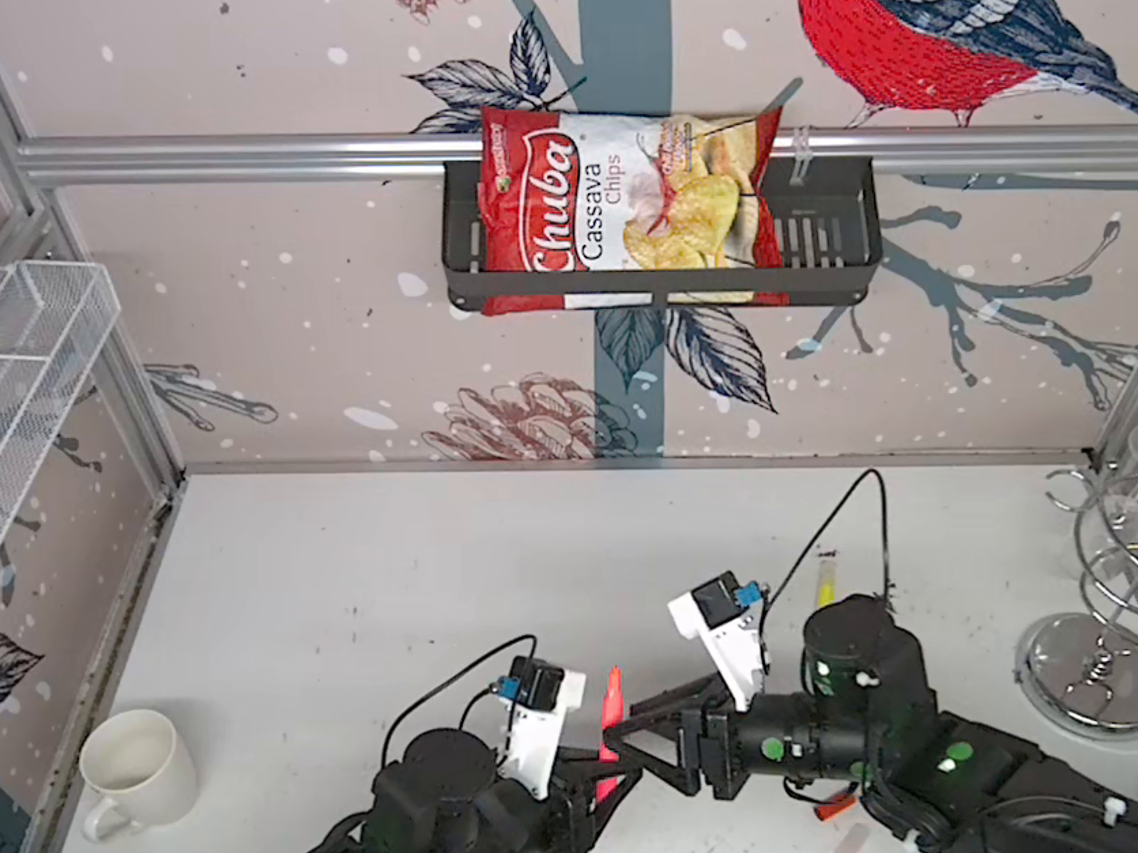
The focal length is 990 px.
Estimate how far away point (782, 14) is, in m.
0.89
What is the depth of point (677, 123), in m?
0.87
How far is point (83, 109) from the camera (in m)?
0.93
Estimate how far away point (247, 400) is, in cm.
120.3
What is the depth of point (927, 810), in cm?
59.2
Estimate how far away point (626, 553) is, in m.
1.22
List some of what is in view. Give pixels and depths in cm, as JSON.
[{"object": "white ceramic mug", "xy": [140, 769], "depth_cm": 88.6}, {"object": "aluminium frame crossbar", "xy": [38, 154], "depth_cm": 93.7}, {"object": "red cassava chips bag", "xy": [562, 189], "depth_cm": 89.1}]
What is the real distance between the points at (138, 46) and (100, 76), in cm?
4.7
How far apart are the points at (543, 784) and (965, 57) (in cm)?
76.0
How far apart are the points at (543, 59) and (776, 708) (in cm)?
63.3
